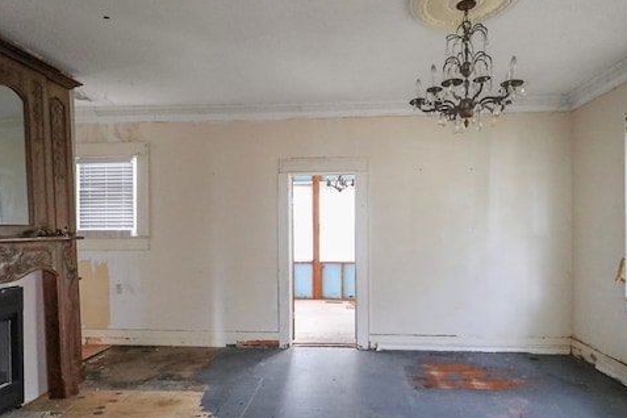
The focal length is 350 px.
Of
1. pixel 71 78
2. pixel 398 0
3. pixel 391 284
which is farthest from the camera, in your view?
pixel 391 284

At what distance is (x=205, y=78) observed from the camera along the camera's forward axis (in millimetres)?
3299

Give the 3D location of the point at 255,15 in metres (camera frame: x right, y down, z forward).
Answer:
(-0.36, -1.21, 2.29)

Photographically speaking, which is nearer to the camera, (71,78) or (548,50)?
(548,50)

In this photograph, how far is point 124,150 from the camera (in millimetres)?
4200

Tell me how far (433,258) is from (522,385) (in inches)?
56.1

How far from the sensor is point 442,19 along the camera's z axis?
2220 mm

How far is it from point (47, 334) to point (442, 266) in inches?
145

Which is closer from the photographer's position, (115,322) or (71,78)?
(71,78)

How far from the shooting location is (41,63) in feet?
9.42

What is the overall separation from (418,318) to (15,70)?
13.6 feet

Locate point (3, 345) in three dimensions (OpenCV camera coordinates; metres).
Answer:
(-2.27, 1.01, 2.65)

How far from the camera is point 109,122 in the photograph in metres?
4.25

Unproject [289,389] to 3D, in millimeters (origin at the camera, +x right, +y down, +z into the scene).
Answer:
(-193, 1526, 2909)

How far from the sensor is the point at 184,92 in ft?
12.0

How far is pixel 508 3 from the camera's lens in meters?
2.06

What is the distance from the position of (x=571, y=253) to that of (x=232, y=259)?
146 inches

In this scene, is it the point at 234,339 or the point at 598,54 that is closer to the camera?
the point at 598,54

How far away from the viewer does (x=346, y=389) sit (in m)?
2.88

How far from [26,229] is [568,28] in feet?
13.5

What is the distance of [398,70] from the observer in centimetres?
307

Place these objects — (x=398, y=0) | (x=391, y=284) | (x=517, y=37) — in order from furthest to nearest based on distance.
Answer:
(x=391, y=284) → (x=517, y=37) → (x=398, y=0)

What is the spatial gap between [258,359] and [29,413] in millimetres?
1811
